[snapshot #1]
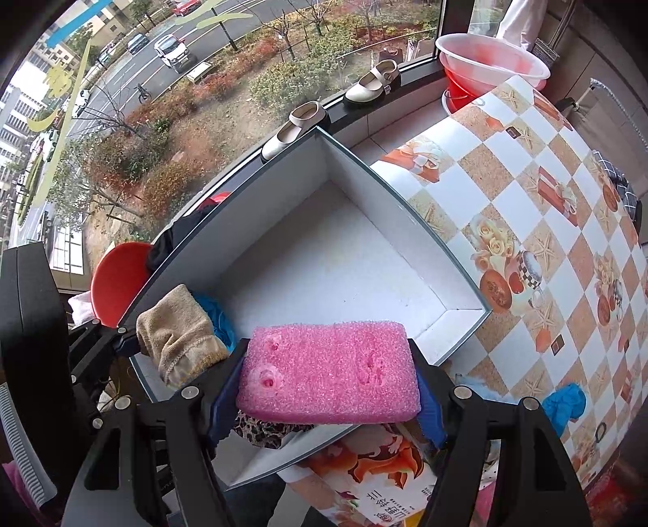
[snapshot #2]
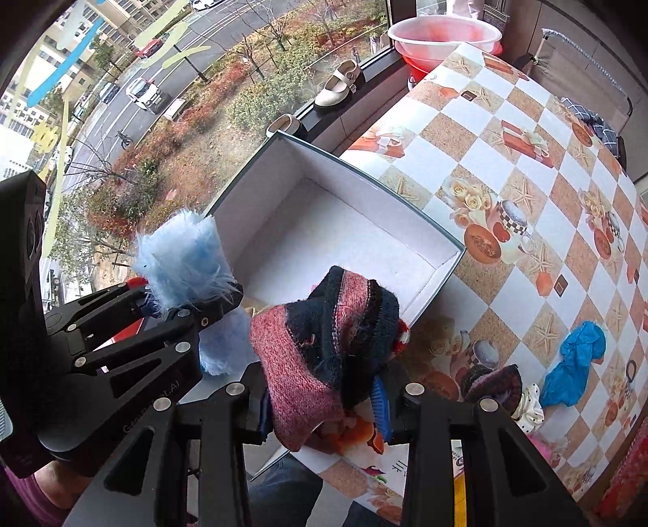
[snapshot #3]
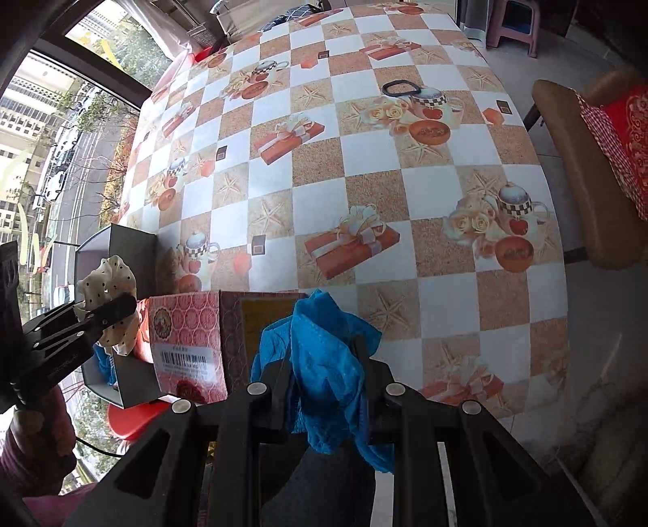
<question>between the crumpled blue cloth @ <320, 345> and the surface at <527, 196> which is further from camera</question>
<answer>The surface at <527, 196> is farther.</answer>
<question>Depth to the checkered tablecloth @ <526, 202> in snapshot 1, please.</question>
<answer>It's 24.1 centimetres away.</answer>
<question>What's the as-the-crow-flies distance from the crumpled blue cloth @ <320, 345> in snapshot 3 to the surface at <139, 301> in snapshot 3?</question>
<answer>Looks like 33.0 centimetres.</answer>
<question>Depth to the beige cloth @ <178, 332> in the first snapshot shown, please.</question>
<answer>It's about 14.9 centimetres away.</answer>
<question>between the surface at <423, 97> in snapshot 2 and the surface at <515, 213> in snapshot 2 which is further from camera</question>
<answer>Looks like the surface at <423, 97> in snapshot 2.</answer>
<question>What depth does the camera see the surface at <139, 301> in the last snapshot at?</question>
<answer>It's about 28.3 centimetres away.</answer>
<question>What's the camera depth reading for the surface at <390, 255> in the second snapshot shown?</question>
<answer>Estimated at 26.9 centimetres.</answer>
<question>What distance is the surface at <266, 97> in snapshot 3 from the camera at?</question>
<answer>The depth is 31.9 centimetres.</answer>
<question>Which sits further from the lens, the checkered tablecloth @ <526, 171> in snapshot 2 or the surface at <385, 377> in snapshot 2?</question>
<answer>The checkered tablecloth @ <526, 171> in snapshot 2 sits farther back.</answer>
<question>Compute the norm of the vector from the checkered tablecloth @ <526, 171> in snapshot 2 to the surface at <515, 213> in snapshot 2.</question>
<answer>Best guess: 7.8 centimetres.</answer>
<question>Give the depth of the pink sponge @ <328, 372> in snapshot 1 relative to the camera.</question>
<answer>9.2 centimetres, roughly.</answer>
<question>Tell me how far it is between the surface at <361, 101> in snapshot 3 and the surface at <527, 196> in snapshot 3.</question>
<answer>About 24.6 centimetres apart.</answer>
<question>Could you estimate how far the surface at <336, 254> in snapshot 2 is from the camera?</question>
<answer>The camera is 28.3 centimetres from the surface at <336, 254> in snapshot 2.</answer>
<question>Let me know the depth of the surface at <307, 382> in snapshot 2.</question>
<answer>I'd say 7.8 centimetres.</answer>
